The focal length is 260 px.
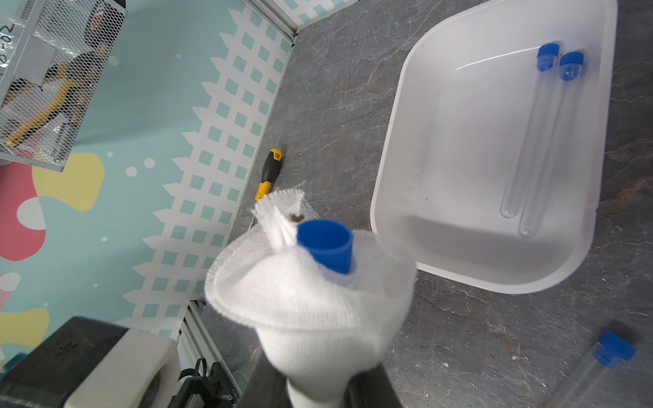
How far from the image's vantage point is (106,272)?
531mm

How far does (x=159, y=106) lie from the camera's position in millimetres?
541

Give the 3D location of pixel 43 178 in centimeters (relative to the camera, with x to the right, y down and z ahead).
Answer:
(-50.9, -4.2, 44.1)

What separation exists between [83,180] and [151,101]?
19.5 centimetres

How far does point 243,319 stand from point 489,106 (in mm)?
323

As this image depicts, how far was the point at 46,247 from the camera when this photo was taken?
46.0 centimetres

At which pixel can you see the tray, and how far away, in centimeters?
(412, 129), 31.2 centimeters

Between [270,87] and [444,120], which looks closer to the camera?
[444,120]

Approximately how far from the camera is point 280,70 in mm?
724

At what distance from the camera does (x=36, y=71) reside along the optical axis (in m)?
0.32

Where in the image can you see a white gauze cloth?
(312, 301)

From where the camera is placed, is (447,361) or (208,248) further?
(208,248)

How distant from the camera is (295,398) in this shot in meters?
0.07

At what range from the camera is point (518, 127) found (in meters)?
0.27

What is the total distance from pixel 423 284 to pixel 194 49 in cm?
64.1

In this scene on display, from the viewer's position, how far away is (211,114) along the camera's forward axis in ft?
2.03

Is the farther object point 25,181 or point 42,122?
point 25,181

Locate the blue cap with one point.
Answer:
(325, 249)

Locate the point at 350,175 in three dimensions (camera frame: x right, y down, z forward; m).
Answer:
(0.036, -0.042, 0.405)

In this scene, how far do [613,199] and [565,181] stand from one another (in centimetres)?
3.0
